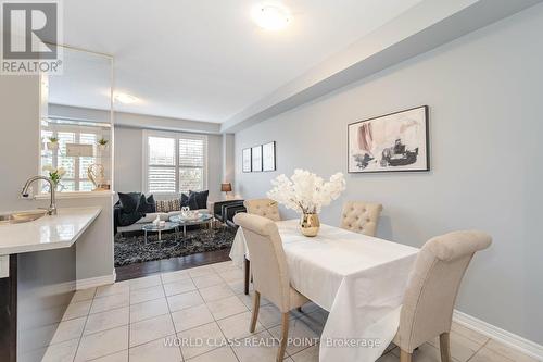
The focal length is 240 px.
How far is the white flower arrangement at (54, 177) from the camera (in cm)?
243.0
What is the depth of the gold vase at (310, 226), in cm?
198.4
